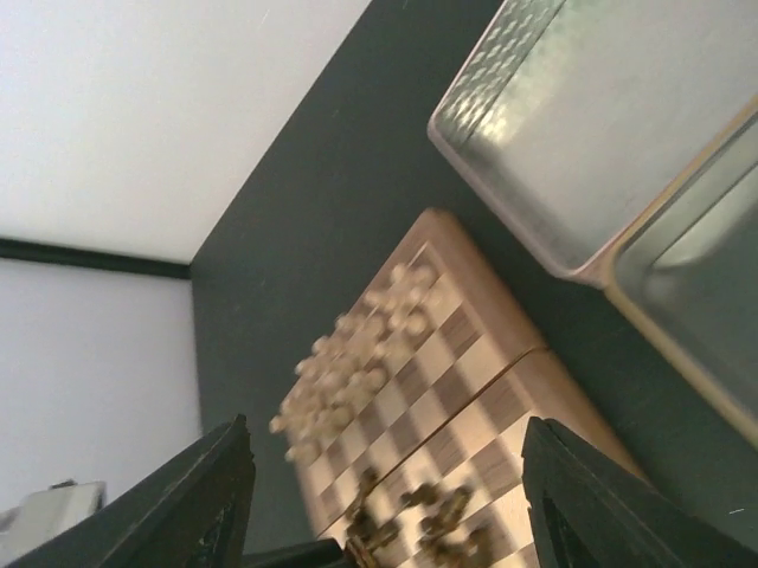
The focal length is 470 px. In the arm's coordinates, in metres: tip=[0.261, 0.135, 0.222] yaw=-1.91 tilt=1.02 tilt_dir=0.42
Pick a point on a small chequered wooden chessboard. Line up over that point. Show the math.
Small chequered wooden chessboard: at (445, 423)
Spot straight below the gripper: (705, 409)
Gap right in the image ≈ -0.154 m
Gap up in the image ≈ -0.013 m
Image right, in the arm's axes = (cos(yaw), sin(yaw)) = (cos(-1.91), sin(-1.91)) = (-0.333, -0.943)
Image up, in the arm's axes = (-sin(yaw), cos(yaw)) = (0.943, -0.333)
Move = gap right × image right + gap up × image up = -0.154 × (-0.333, -0.943) + (-0.013) × (0.943, -0.333) = (0.039, 0.150) m
New position = tip + move = (0.261, 0.135) + (0.039, 0.150) = (0.300, 0.285) m
Length of the move = √(0.039² + 0.150²) = 0.155 m
Lined up to begin with (within 0.02 m)? 0.155 ≥ 0.02, so no
